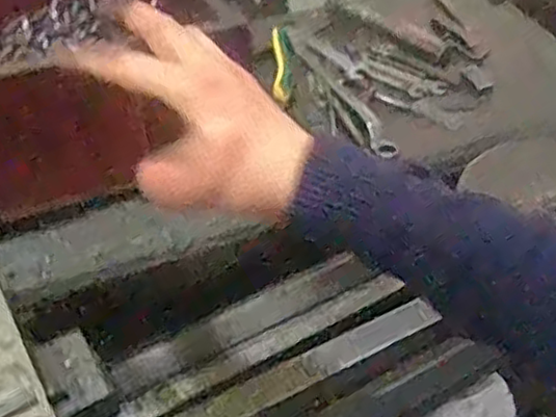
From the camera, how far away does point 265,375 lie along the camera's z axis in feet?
1.70

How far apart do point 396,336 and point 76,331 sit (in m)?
0.24

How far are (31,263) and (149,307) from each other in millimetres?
135

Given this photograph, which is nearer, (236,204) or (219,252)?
(236,204)

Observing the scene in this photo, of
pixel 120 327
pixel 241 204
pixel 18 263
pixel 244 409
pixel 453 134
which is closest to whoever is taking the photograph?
pixel 241 204

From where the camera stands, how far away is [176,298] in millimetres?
586

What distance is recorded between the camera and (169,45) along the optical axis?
15.11 inches

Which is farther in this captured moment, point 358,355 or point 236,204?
point 358,355

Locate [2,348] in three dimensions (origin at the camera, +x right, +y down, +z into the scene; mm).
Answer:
(-182, 93, 483)

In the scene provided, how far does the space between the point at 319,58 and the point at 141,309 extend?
16.41 inches

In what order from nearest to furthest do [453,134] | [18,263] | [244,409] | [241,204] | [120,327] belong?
1. [241,204]
2. [244,409]
3. [120,327]
4. [18,263]
5. [453,134]

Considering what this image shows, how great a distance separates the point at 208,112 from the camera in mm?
360

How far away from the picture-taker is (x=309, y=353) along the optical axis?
20.69 inches

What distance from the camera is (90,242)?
66.5cm

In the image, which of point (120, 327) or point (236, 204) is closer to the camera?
point (236, 204)

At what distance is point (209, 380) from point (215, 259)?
0.324 ft

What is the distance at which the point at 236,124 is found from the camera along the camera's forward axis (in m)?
0.36

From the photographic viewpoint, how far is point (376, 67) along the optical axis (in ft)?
2.80

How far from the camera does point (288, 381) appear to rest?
52.0cm

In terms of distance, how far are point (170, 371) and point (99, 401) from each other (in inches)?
2.30

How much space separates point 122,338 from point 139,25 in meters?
0.27

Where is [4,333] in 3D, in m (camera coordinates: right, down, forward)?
(-0.185, 0.085, 0.495)

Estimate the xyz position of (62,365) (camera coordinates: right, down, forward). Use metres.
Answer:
(-0.158, 0.115, 0.533)
